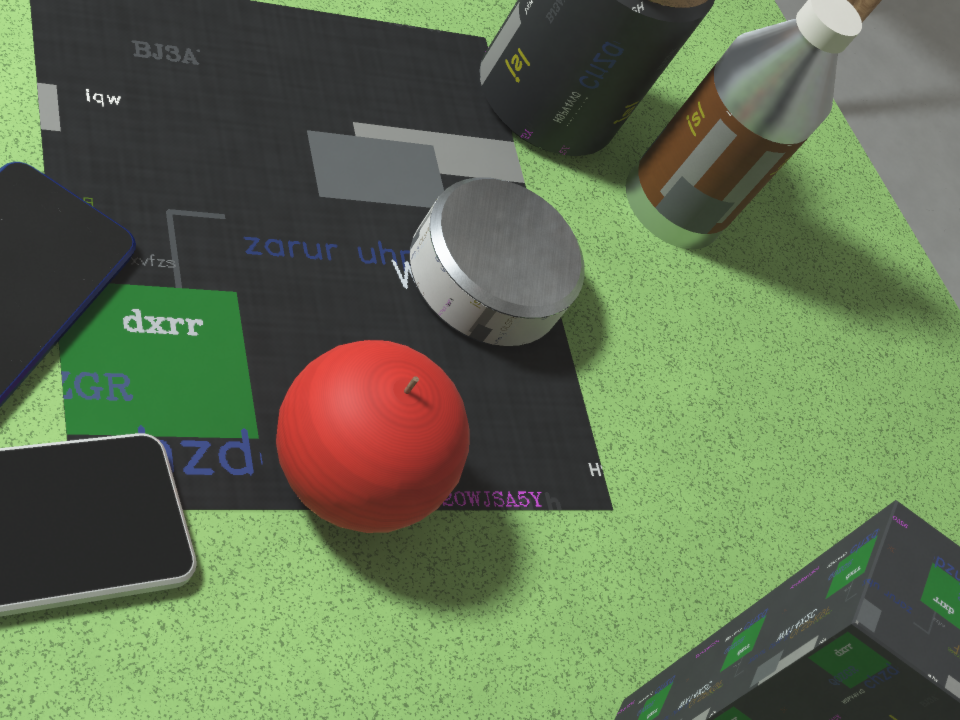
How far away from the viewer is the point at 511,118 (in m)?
0.846

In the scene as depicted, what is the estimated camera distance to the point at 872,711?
52.6cm

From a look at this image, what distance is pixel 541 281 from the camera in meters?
0.757

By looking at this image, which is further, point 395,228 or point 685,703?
point 395,228

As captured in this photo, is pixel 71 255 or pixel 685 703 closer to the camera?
pixel 685 703

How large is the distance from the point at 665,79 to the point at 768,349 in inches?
7.63

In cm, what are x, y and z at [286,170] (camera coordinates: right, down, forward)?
(-9.7, -9.5, 77.4)

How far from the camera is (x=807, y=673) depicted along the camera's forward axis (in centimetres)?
52.8

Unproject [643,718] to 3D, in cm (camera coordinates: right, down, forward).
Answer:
(6.8, 15.0, 64.4)

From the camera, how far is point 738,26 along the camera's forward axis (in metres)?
1.004

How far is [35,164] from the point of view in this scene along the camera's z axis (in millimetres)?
712

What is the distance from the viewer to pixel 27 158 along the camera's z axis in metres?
0.712

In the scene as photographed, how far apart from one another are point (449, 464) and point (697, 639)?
16.9cm

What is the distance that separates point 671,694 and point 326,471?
16.8 centimetres

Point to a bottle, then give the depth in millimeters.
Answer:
(741, 125), 793 millimeters

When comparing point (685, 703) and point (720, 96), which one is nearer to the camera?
point (685, 703)

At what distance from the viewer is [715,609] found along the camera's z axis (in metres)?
0.741

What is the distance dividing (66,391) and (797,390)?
39.9 centimetres
